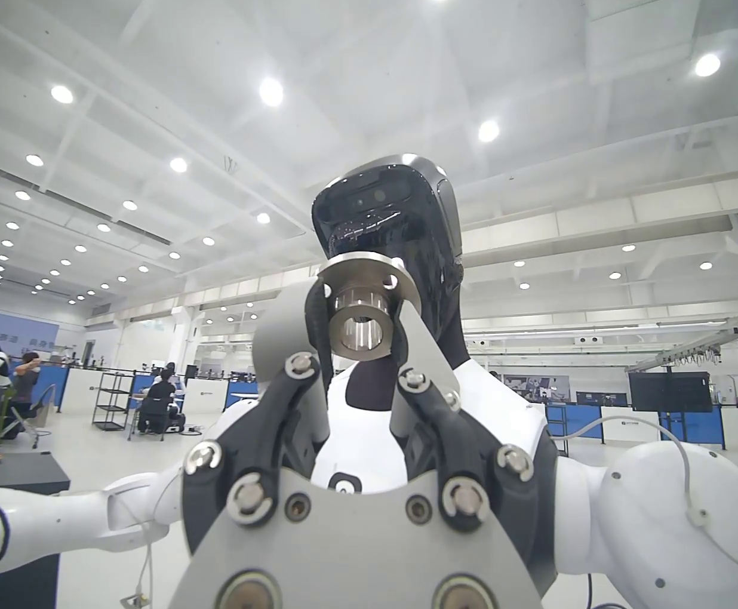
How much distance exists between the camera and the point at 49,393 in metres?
3.800

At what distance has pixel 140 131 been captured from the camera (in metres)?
4.217

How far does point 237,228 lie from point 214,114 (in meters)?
2.536

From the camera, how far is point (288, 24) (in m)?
3.243

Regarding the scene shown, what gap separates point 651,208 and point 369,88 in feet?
16.502

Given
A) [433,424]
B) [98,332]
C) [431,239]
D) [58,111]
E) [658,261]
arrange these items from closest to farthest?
[433,424]
[431,239]
[58,111]
[658,261]
[98,332]

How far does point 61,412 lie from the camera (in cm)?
403.2

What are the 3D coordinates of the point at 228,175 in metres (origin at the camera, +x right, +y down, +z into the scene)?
(-2.498, -2.301, 4.949)

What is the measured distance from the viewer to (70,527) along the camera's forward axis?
1.147ft

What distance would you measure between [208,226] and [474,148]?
554.2 cm

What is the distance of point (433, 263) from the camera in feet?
1.011

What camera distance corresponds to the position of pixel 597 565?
0.201 m

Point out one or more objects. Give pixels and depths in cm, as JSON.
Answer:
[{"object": "flange", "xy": [369, 271], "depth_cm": 13.3}]

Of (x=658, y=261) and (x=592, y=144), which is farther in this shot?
(x=658, y=261)

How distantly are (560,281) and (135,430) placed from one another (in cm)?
869.6

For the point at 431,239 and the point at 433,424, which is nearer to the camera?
the point at 433,424

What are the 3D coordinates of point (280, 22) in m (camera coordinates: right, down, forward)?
(-1.061, -3.390, 3.226)

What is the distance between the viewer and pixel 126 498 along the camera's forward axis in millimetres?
425
